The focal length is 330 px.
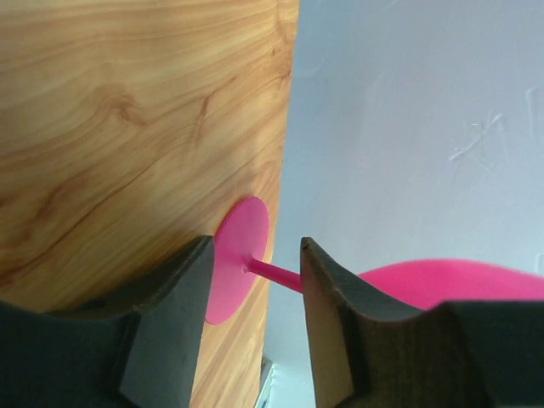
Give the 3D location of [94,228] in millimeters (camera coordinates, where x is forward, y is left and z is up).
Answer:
(86, 46, -7)

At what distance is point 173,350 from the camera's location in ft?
0.296

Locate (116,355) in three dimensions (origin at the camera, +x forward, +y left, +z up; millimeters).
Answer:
(57, 27, -27)

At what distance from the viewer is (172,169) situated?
112mm

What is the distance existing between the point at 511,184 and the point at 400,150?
0.086 meters

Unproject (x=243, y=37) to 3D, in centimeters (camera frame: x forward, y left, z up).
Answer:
(13.4, 1.1, 6.7)

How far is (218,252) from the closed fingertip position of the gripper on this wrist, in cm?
2.7

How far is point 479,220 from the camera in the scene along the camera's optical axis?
0.909 feet

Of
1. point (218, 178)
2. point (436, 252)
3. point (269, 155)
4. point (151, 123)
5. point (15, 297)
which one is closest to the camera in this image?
point (15, 297)

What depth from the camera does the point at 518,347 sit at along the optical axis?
0.031 meters

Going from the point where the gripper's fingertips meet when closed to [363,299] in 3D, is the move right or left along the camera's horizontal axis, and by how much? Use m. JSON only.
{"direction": "right", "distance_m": 0.029}

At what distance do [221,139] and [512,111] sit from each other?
213 millimetres

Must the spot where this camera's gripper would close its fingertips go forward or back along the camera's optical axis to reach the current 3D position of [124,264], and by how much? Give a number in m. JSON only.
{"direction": "back", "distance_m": 0.048}

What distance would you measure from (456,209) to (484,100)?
0.302 feet

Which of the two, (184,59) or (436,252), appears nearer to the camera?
(184,59)

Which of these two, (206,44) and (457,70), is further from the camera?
(457,70)

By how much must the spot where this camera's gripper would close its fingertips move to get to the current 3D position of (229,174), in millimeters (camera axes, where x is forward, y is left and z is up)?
(9, 13, 33)

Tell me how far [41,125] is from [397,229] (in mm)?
300

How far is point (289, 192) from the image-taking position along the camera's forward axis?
1.098ft

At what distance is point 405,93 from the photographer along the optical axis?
0.815 feet

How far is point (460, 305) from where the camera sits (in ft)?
0.111

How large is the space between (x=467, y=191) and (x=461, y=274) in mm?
149

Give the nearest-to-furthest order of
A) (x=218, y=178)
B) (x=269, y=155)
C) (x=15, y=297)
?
(x=15, y=297) < (x=218, y=178) < (x=269, y=155)

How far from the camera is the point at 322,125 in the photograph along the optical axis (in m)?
0.286

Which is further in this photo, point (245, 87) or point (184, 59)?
point (245, 87)

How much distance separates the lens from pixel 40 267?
0.240 feet

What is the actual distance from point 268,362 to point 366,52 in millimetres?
455
